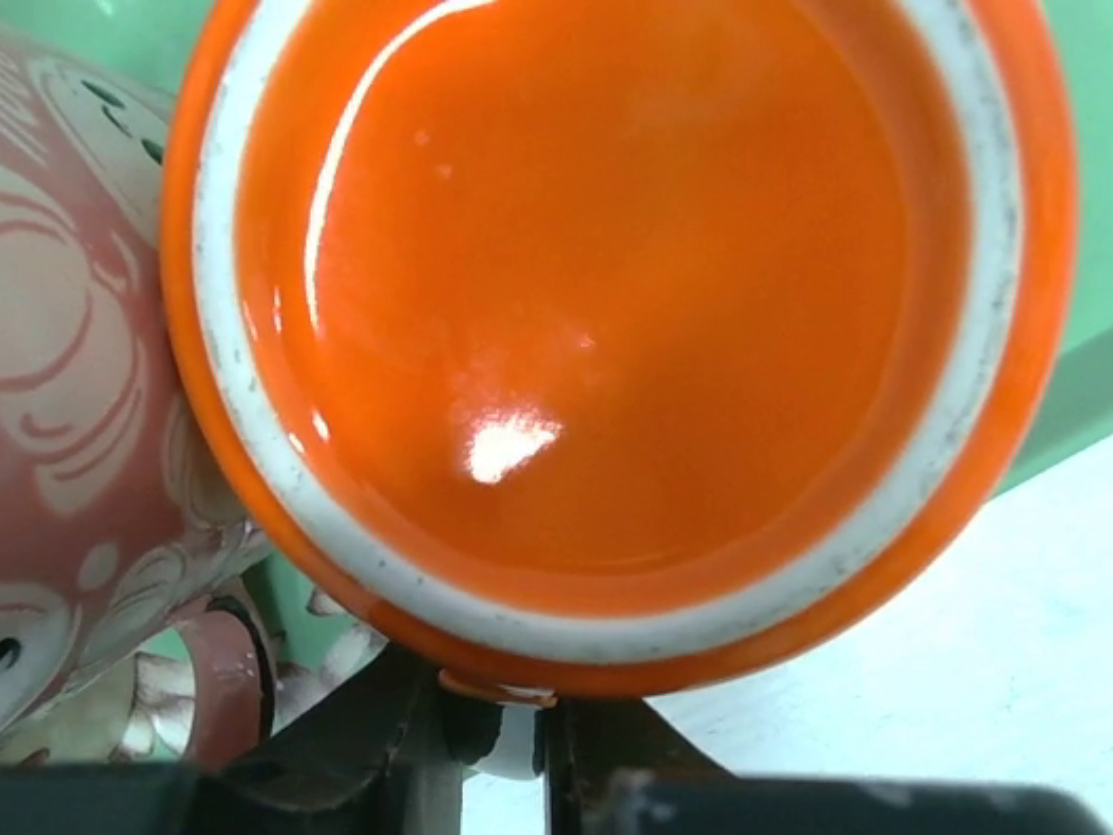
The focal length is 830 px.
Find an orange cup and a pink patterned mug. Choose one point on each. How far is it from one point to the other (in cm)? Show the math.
Orange cup: at (615, 332), depth ≈ 8.5 cm
Pink patterned mug: at (53, 518), depth ≈ 6.8 cm
Gap across the image ≈ 5.2 cm
Depth gap = 8.5 - 6.8 = 1.7 cm
Distance = √(gap across the image² + depth gap²) = √(5.2² + 1.7²) = 5.5 cm
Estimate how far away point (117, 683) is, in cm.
18.5
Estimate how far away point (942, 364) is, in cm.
7.5
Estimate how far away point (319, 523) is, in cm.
8.5
